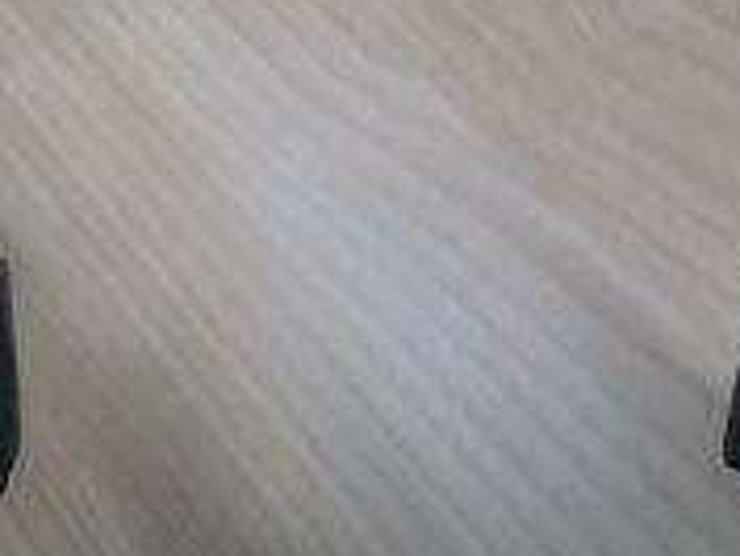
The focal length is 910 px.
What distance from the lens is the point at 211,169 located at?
0.586ft

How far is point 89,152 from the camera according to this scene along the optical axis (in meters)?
0.179

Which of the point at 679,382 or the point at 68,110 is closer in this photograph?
the point at 679,382

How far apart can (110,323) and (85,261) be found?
15 mm

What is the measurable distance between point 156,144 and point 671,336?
10.4cm

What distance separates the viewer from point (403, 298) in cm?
16.5

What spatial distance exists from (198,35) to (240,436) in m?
0.095

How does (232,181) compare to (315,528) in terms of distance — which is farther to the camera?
(232,181)

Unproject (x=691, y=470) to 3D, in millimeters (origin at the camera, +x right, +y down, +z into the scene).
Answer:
(51, 31, 151)

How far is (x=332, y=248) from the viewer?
170 mm

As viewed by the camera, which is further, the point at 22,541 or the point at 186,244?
the point at 186,244

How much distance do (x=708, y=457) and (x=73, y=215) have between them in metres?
0.121

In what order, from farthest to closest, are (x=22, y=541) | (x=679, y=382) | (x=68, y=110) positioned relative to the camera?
(x=68, y=110), (x=679, y=382), (x=22, y=541)

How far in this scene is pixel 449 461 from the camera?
150 millimetres

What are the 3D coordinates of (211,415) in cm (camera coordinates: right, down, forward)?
(-2.7, 2.3, 15.1)

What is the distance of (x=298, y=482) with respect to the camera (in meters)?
0.146

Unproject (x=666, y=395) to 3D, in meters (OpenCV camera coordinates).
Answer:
(0.049, 0.020, 0.158)

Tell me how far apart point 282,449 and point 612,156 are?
0.292 feet

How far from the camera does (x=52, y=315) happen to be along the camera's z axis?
0.160m

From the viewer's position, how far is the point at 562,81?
0.640ft

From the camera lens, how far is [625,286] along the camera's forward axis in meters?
0.169

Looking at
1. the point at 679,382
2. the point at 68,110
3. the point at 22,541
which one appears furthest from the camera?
the point at 68,110

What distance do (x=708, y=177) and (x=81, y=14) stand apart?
138 millimetres
